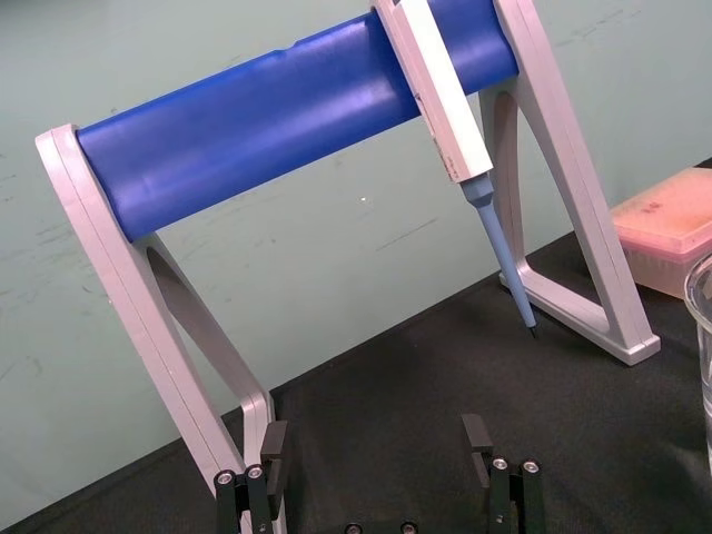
[request] Straight-line distance, point x=353, y=130 to point x=624, y=179? (in centimeters)
[reply] About 71.3 centimetres.
[request] From the camera, how far is point x=276, y=350? (in centimeters)
[reply] About 70.7 centimetres.
[request] At what distance from the camera does point x=209, y=217 appear? (in centimeters)
[reply] About 63.2 centimetres.
[request] Distance from camera: which is greater, point x=643, y=488 or point x=408, y=85?
[reply] Point x=408, y=85.
